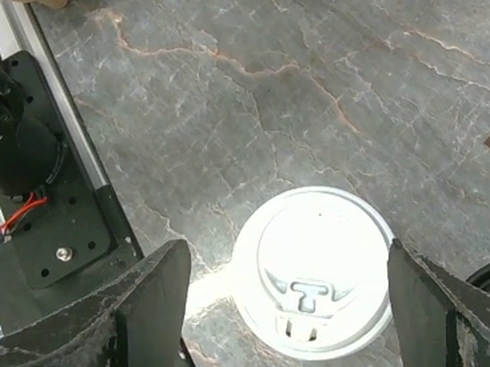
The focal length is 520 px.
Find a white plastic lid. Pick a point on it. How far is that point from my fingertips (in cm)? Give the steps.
Where the fingertips would meet: at (288, 253), depth ≈ 14.9 cm
White plastic lid: at (311, 251), depth ≈ 26.5 cm
Forward = object depth - fingertip depth = 26.5 - 14.9 = 11.6 cm
Right of the fingertips ≈ 1.0 cm
Down from the fingertips ≈ 1.5 cm
Straight-line distance = √(forward² + right² + down²) = √(11.6² + 1.0² + 1.5²) = 11.7 cm
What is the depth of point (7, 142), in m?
0.327
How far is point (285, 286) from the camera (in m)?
0.264
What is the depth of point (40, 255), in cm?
38.7
